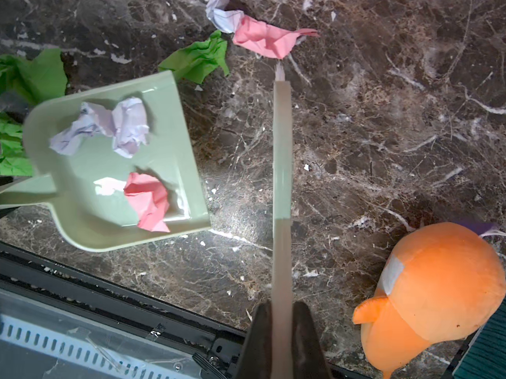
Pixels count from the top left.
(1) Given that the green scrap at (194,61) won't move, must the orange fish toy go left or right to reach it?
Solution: left
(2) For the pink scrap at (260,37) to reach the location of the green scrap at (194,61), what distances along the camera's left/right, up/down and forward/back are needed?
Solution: 6.8 centimetres to the left, then 2.6 centimetres down, then 0.4 centimetres back
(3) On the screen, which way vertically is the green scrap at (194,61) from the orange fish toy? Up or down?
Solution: up
